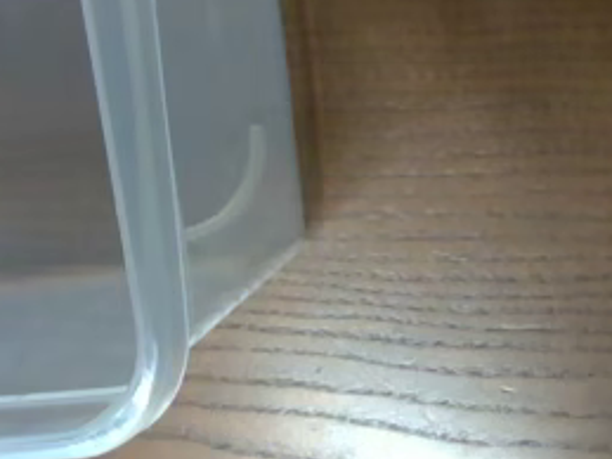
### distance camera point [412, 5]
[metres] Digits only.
0.191

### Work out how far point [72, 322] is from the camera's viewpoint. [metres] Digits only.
0.233

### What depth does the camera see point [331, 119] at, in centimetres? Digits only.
20.1

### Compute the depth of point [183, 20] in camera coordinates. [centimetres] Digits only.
20.8

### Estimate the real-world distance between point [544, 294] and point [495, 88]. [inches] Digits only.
2.1

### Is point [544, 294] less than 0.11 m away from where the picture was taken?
no

